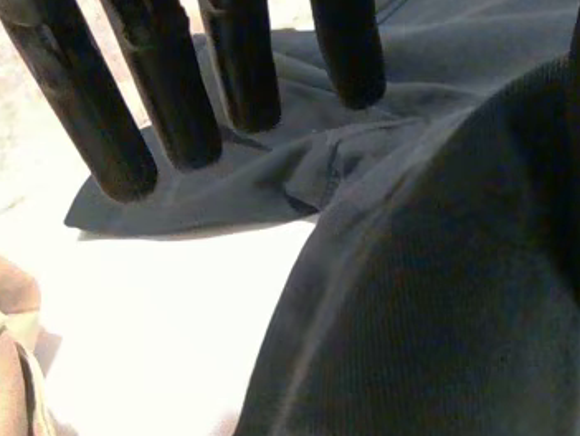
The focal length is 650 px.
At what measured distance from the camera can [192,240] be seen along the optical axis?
33.3 cm

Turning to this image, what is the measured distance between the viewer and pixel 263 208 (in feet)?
1.05

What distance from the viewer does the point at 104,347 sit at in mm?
276

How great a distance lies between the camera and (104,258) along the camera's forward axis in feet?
1.21

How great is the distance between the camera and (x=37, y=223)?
1.649 feet

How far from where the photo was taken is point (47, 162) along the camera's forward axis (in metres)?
0.60

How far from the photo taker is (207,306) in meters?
0.27

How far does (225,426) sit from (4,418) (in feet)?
0.20

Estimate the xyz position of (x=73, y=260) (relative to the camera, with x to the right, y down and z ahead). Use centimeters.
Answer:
(-12.6, 2.5, 38.9)

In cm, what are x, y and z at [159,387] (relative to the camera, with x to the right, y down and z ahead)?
(-4.7, 6.1, 23.3)

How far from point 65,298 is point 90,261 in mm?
34

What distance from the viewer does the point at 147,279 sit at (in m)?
0.32

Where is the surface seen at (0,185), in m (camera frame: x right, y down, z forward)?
(-0.250, -0.027, 0.586)

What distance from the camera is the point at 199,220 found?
1.112 ft

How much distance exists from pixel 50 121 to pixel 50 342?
1.106 feet
